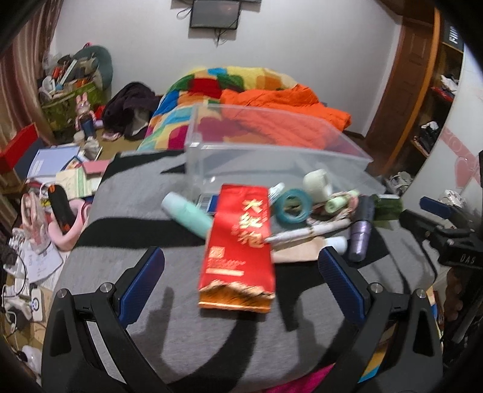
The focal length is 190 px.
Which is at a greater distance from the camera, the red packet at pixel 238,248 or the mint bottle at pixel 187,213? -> the mint bottle
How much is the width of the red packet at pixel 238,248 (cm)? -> approx. 5.5 cm
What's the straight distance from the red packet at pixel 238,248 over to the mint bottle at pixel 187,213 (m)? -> approx. 0.068 m
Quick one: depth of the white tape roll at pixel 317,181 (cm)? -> approx. 19.7 cm
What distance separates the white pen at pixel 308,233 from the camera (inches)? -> approx. 7.1 in
